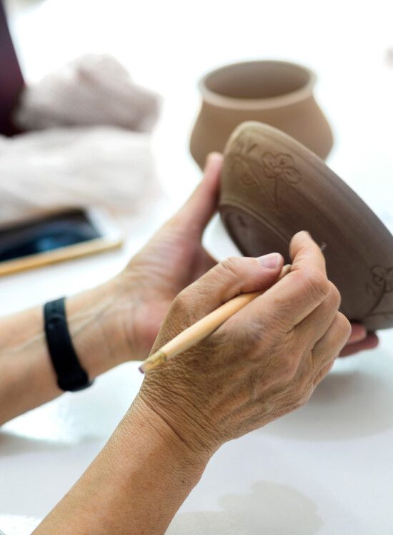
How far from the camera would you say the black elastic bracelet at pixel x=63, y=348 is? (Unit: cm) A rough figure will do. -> approx. 66 centimetres
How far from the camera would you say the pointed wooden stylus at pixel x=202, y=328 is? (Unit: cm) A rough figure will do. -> approx. 52 centimetres
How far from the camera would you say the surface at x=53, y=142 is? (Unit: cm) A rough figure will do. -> approx. 93 centimetres
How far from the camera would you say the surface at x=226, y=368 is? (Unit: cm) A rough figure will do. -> approx. 53 centimetres
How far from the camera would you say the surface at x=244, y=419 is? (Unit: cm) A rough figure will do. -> approx. 55 centimetres
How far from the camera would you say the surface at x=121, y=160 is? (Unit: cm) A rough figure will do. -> approx. 87 centimetres
